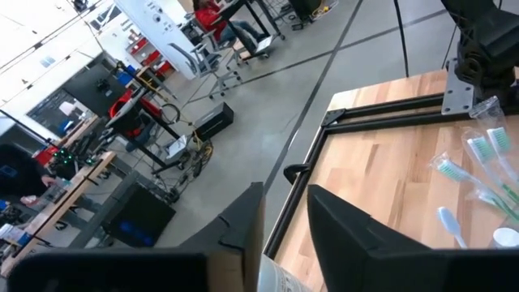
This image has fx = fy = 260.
[request] Am I closer to the toothbrush located at x=446, y=216 or to the white cap located at x=505, y=234?
[reply] the toothbrush
